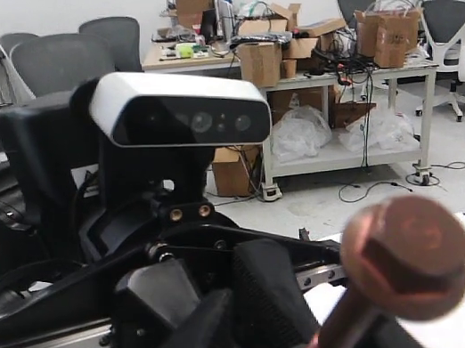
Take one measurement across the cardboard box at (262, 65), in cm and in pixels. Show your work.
Real size ≈ 18.5 cm
Opposite edges: (240, 65), (280, 65)
Size in pixels = 280 − 240 = 40 px
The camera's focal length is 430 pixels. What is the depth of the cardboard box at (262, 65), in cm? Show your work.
Distance = focal length × real size ÷ size in pixels = 430 × 18.5 ÷ 40 = 198.9 cm
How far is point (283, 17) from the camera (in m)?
2.50
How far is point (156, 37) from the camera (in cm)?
336.8
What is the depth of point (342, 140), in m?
2.54
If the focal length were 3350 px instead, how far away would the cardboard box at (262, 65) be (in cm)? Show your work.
Distance = focal length × real size ÷ size in pixels = 3350 × 18.5 ÷ 40 = 1549.4 cm
